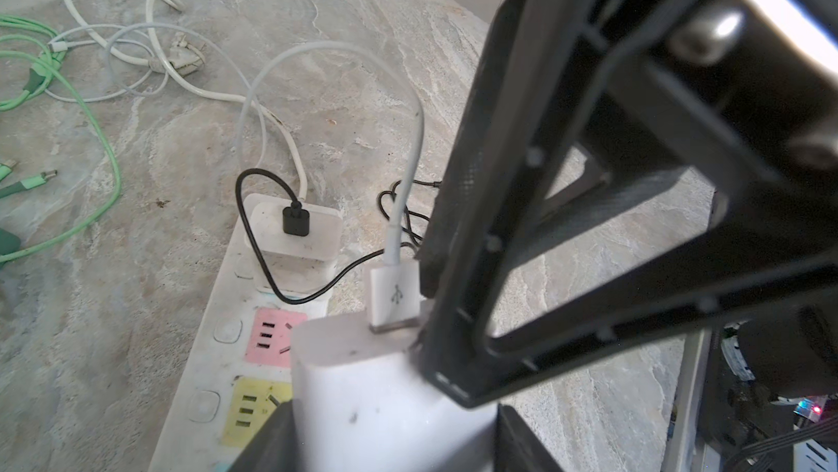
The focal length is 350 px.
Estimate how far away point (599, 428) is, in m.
0.268
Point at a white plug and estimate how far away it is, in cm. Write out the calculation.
Pixel: (385, 417)
Edges: (293, 411), (496, 411)
Size in pixels = 496 - 293 = 203 px
Actual size: about 4.8 cm
Depth = focal length * actual size / size in pixels = 350 * 4.8 / 203 = 8.3 cm
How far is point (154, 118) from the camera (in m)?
0.320
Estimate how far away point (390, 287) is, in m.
0.080
